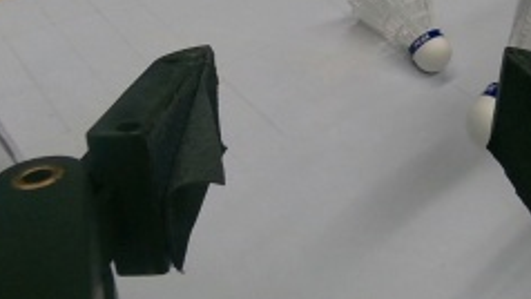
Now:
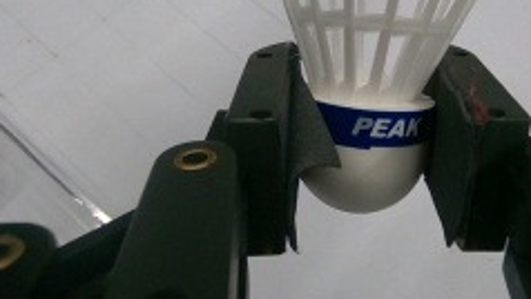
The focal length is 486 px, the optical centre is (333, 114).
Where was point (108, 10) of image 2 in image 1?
hidden
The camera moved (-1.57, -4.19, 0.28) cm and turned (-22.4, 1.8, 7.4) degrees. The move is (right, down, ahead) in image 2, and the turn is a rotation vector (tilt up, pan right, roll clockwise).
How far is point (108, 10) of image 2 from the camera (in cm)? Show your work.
Same point in image 1: hidden, so can't triangulate
Depth ~ 25.2 cm
